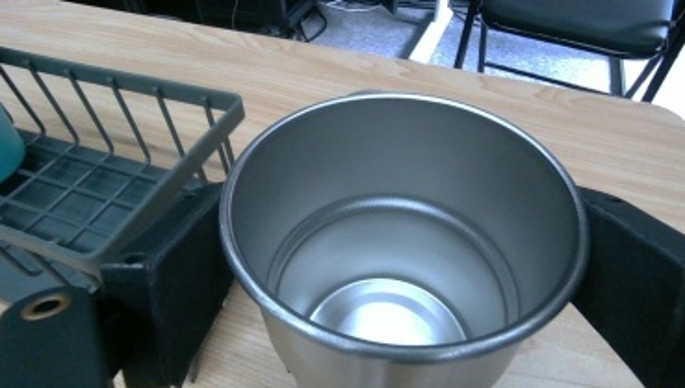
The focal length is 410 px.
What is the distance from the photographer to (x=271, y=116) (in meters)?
0.337

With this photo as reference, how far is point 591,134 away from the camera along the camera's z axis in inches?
12.15

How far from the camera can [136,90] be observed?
19.7cm

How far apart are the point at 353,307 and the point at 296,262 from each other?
0.029m

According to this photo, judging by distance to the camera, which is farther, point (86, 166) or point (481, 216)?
point (86, 166)

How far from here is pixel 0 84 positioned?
380 millimetres

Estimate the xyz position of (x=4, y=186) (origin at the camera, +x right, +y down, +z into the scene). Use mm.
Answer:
(-190, -4, 230)

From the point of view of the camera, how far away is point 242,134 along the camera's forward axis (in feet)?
1.057

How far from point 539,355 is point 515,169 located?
0.467 ft

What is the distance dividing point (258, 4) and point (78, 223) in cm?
155.8

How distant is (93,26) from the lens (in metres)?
0.460

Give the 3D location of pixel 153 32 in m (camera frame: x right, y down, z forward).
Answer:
(-0.210, -0.179, 0.447)

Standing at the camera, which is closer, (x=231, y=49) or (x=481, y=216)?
(x=481, y=216)

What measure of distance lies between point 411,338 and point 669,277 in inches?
3.20

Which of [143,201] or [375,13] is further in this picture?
[375,13]

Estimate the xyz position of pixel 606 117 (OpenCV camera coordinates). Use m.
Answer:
(0.216, -0.062, 0.322)

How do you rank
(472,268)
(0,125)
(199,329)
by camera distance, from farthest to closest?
(0,125) → (472,268) → (199,329)

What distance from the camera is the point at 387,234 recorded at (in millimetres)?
138

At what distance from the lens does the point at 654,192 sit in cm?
26.7

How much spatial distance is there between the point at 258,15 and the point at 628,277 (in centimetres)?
173.0

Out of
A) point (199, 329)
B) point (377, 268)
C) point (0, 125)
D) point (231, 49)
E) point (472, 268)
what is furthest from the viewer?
point (231, 49)

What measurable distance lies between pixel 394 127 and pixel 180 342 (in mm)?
75

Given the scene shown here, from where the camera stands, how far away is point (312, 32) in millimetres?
1743
